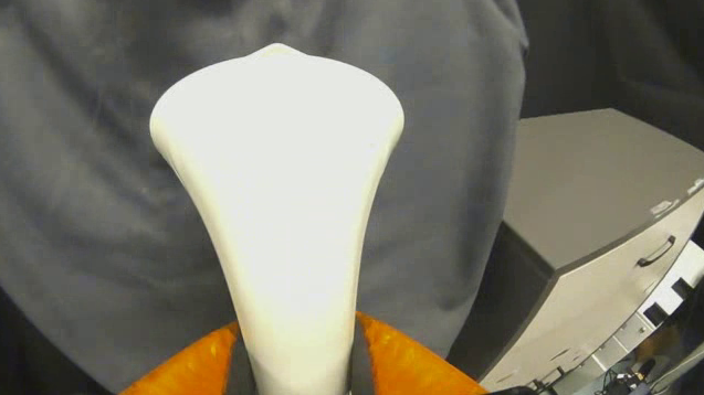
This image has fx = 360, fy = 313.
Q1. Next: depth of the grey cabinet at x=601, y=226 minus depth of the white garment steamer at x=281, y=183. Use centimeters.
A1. 19.7 centimetres

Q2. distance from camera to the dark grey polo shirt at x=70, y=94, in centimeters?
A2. 16.0 centimetres

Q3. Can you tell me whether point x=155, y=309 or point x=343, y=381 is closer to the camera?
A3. Point x=343, y=381

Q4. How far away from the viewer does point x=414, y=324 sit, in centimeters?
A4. 35.1 centimetres

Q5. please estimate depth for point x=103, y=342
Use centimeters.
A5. 23.0 centimetres

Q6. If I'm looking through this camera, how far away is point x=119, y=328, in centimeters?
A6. 23.1 centimetres

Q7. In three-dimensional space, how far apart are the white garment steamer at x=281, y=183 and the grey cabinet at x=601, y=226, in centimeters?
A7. 34.8 centimetres

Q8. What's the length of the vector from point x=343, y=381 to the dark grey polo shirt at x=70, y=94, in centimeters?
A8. 22.6 centimetres

